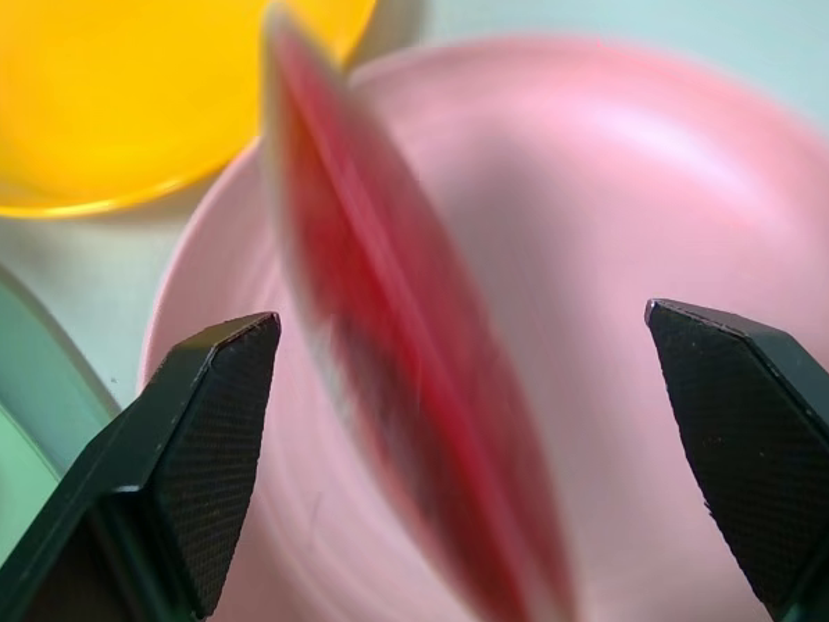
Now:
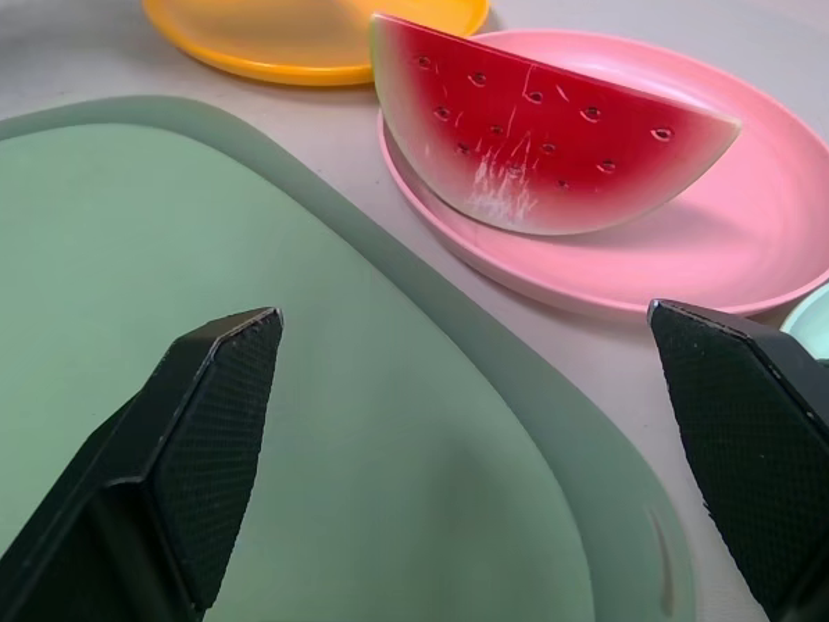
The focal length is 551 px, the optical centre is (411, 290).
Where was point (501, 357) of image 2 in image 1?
out of view
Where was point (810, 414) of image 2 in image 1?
on the gripper
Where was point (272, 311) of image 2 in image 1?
on the gripper
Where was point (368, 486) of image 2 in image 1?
out of view
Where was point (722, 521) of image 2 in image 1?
on the gripper
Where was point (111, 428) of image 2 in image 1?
on the gripper
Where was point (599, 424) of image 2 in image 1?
out of view
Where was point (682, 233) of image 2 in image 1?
hidden
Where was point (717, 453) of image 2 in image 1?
on the gripper
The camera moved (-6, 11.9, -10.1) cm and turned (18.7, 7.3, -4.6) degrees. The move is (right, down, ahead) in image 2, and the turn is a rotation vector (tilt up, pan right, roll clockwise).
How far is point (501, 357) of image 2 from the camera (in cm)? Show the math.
In image 1: out of view, so can't triangulate
Depth ≈ 18.2 cm
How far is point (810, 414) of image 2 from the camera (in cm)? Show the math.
In image 1: it moves with the camera, so can't triangulate
Depth ≈ 6.3 cm
